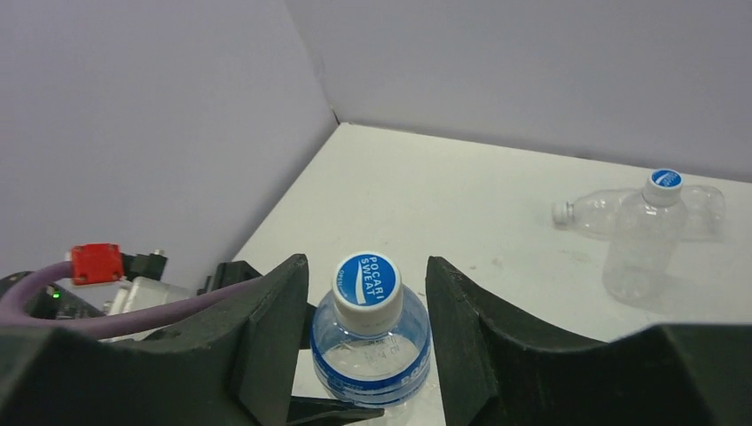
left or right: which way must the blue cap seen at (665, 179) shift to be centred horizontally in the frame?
left

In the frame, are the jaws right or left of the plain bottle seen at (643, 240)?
left

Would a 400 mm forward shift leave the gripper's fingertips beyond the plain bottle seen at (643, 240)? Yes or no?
Yes.

